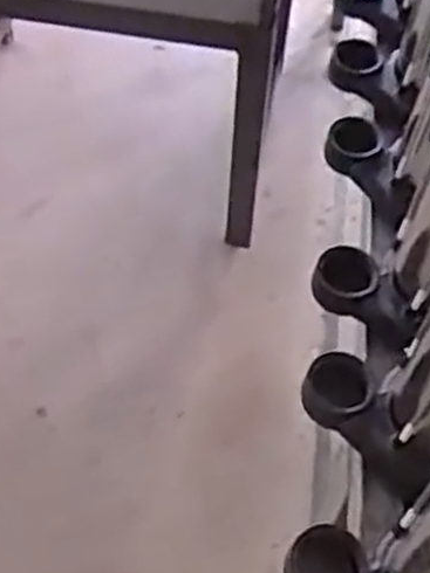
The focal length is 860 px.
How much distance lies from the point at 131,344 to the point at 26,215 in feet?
1.358

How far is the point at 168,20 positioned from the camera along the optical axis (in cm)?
126.8

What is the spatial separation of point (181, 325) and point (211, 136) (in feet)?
1.303

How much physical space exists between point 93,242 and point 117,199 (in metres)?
0.117

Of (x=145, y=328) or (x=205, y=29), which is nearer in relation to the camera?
(x=205, y=29)

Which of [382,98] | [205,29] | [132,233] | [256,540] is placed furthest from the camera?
[132,233]

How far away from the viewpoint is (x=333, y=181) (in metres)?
1.780

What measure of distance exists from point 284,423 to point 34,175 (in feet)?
2.349

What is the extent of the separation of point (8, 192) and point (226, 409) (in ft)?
2.166

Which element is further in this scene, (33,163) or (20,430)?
(33,163)

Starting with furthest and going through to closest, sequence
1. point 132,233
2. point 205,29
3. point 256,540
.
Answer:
1. point 132,233
2. point 256,540
3. point 205,29

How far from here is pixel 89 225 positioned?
1695mm

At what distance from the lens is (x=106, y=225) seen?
5.561 feet

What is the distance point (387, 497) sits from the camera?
67.4 cm

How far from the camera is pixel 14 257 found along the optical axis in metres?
1.662

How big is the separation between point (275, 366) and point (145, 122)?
1.825 feet

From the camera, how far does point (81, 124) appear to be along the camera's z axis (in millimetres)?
1704

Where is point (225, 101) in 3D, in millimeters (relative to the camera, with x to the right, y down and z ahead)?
(21, -379, 1730)

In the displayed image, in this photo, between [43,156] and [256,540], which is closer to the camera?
[256,540]

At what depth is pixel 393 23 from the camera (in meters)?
0.977

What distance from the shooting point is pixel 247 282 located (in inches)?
66.31

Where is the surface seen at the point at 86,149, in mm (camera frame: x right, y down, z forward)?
(-263, -281, 1733)

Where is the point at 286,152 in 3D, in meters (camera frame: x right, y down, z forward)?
(0.155, -0.292, 1.858)
